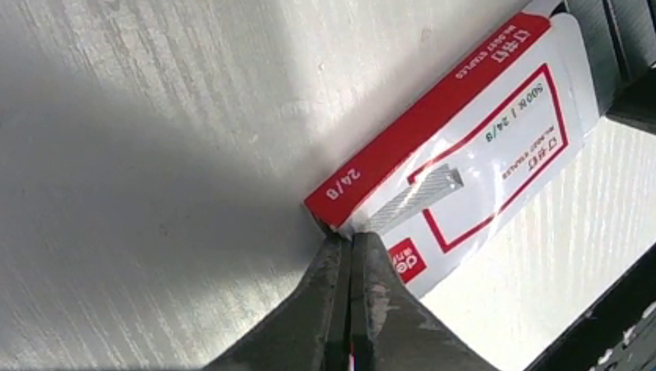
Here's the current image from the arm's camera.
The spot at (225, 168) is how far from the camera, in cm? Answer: 12.5 cm.
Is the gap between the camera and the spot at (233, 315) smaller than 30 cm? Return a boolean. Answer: True
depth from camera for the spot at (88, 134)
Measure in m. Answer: The camera is 0.106 m from the spot at (88, 134).
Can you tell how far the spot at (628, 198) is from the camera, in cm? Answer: Looks like 24.0 cm.
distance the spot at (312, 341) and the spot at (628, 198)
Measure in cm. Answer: They're about 19.1 cm apart.
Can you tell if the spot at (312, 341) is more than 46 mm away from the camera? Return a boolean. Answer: True
